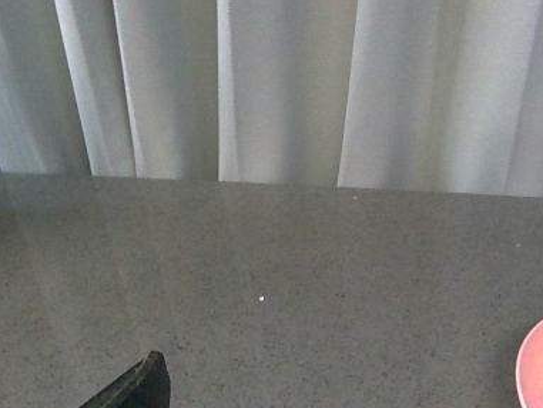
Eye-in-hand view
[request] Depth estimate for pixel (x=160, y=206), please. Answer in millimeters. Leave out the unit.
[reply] 724
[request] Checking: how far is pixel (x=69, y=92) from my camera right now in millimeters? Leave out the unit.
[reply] 783
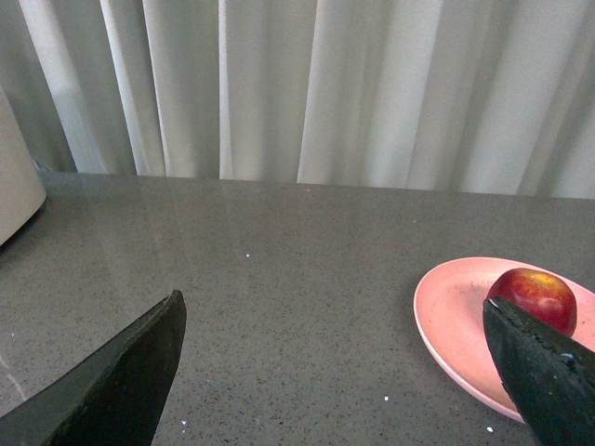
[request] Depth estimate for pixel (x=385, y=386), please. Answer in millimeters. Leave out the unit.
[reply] 349
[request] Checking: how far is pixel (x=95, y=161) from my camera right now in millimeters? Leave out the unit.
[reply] 759
